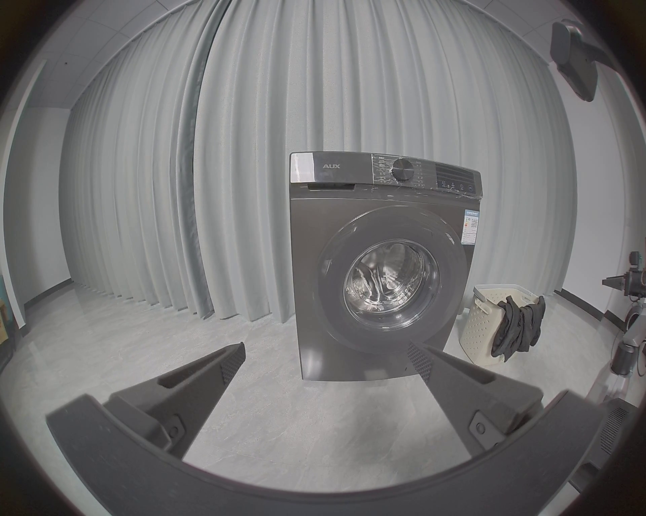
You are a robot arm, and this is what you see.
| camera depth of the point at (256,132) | 75 cm |
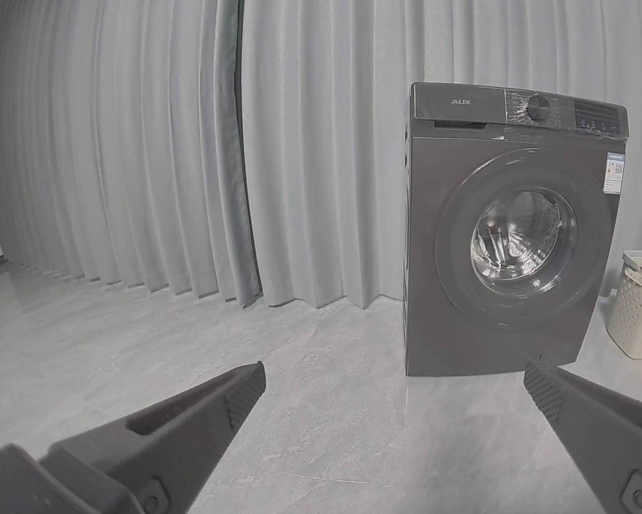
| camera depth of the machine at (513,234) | 67 cm |
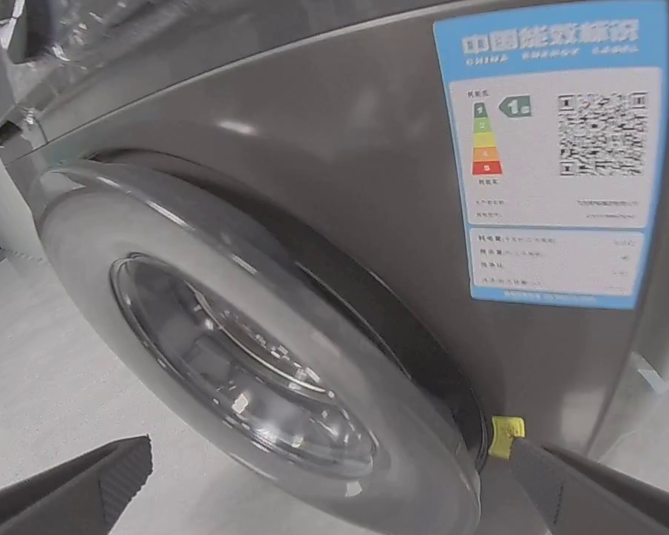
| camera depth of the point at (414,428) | 16 cm |
